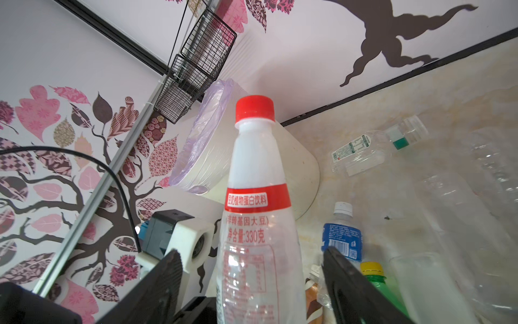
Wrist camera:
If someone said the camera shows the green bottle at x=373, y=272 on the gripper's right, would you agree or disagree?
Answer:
Agree
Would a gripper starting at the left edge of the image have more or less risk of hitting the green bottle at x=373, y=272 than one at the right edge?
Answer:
Less
